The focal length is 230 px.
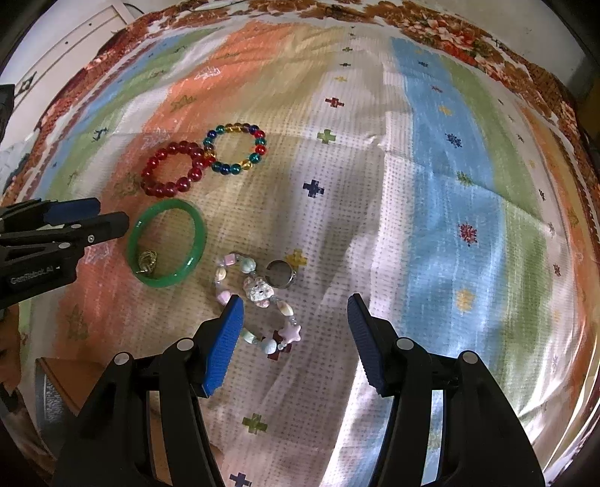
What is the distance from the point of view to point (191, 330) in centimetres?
14.1

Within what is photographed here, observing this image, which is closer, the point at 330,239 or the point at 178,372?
the point at 178,372

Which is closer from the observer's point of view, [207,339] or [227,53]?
[207,339]

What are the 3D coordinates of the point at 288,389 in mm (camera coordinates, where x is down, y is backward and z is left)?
(92, -127, 7)

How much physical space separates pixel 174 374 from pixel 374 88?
1.027ft

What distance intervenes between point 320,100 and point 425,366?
249 millimetres

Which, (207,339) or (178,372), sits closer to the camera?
(178,372)

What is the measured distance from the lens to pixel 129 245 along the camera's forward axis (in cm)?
16.2

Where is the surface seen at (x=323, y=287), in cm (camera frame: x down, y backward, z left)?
(2.8, -15.1, -1.6)

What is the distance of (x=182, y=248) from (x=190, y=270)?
0.81 inches

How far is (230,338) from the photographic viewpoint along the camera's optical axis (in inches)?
3.74

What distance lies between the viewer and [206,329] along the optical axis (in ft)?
0.287

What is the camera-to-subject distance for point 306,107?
0.682 feet

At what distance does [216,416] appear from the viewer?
4.65 inches

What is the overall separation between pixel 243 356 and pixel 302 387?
4.3cm

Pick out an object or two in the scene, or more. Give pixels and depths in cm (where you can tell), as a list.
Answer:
- silver ring (279, 274)
- pastel charm bracelet (259, 299)
- red bead bracelet (173, 168)
- multicolour bead bracelet (236, 146)
- striped cloth (431, 187): 17.7 cm
- green bangle (167, 244)

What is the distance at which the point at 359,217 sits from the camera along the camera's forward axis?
0.166 metres

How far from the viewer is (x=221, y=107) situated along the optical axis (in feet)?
0.709
